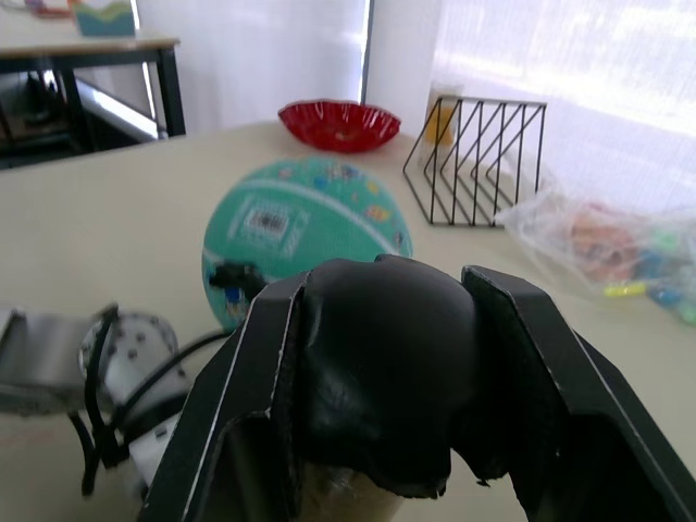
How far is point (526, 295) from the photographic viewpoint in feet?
0.233

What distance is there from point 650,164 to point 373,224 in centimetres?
64.1

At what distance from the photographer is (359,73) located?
1.116 meters

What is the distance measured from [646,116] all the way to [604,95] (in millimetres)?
76

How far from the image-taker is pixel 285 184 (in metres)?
0.302

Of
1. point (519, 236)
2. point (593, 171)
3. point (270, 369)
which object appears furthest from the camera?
point (593, 171)

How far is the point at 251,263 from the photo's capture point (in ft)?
0.917

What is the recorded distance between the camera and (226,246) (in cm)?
29.5

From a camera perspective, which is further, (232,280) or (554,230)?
(554,230)

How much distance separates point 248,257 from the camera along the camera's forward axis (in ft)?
0.931

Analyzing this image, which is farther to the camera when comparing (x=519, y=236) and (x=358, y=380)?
(x=519, y=236)

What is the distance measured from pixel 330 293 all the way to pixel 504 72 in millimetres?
898

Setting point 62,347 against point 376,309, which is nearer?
point 376,309

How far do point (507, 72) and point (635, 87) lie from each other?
229mm

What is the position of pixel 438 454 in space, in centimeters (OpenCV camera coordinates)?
(1.3, 2.7, 6.0)

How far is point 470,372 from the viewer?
0.216 feet

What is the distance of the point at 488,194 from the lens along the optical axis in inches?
27.43

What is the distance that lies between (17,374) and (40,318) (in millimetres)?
38

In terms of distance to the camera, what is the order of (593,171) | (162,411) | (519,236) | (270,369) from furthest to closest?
(593,171), (519,236), (162,411), (270,369)

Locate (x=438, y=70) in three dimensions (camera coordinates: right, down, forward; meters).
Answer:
(0.198, -0.420, 0.931)

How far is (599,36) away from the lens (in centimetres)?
69.3

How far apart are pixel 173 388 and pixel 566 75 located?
806 millimetres

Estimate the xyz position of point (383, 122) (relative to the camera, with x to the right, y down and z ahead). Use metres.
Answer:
(0.074, -0.295, 0.906)
